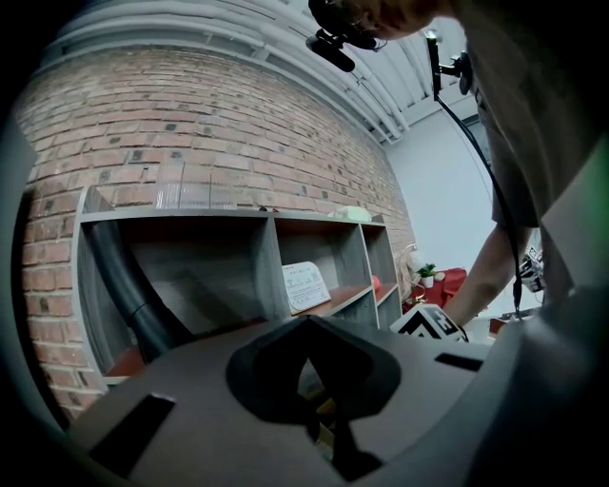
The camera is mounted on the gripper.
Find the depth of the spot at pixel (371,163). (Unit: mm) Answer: Somewhere near 1131 mm.
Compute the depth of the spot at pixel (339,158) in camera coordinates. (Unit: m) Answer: 0.764 m from the camera.
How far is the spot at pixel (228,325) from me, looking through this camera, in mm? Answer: 271 mm or so.
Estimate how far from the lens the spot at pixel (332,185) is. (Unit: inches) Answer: Around 25.5 in.
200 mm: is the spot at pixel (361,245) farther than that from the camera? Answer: Yes.
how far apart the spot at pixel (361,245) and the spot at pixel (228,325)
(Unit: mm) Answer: Approximately 423 mm.
